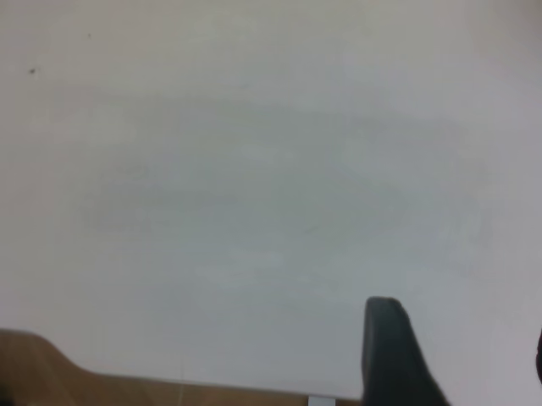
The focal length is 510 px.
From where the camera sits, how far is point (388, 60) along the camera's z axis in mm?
519

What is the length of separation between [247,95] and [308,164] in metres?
0.093

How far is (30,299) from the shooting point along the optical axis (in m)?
0.408

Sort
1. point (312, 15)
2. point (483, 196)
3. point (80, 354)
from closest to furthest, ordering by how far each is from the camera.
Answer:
1. point (80, 354)
2. point (483, 196)
3. point (312, 15)

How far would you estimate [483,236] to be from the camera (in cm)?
44.4

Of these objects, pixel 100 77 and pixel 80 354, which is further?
pixel 100 77

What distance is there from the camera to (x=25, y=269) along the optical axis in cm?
41.7

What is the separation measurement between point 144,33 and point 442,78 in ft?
0.986

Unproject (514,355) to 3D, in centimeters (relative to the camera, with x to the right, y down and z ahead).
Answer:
(19.3, 11.6, 40.5)

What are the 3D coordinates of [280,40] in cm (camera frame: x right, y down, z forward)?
(1.4, -17.0, 52.4)

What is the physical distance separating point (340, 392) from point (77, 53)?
0.395m

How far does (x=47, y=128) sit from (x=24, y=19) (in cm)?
13.7

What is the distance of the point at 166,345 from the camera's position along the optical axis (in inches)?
15.62

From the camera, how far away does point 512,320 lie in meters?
0.415

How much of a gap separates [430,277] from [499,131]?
0.166m

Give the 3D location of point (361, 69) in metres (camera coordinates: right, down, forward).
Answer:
(0.094, -0.137, 0.513)

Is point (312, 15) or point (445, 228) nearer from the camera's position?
point (445, 228)

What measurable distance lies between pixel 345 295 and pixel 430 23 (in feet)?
1.019

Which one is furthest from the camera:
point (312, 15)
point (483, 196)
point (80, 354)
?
point (312, 15)

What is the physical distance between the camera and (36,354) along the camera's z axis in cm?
39.0

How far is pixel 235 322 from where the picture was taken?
40.6 cm

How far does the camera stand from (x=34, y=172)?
453mm

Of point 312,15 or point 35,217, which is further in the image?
point 312,15
